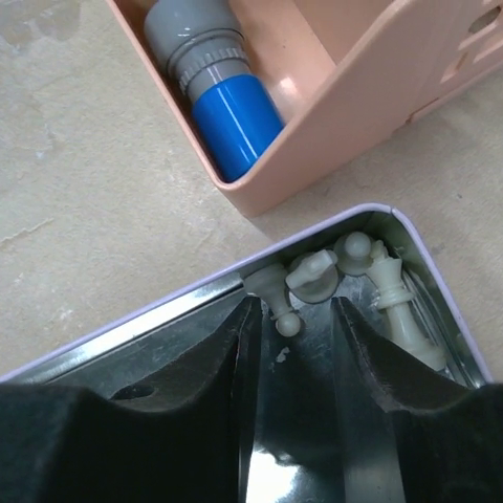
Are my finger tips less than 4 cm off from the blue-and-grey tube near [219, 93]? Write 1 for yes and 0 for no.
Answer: 0
